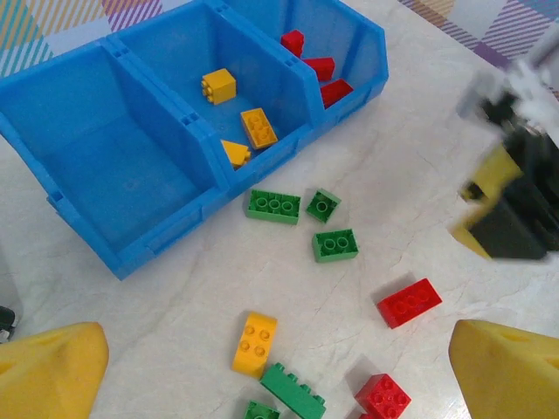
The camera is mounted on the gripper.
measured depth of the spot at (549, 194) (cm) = 23.0
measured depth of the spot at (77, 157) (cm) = 45.5
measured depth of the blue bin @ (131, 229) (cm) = 41.4
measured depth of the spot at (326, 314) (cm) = 38.8
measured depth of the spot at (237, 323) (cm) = 37.5
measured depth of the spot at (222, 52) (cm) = 50.6
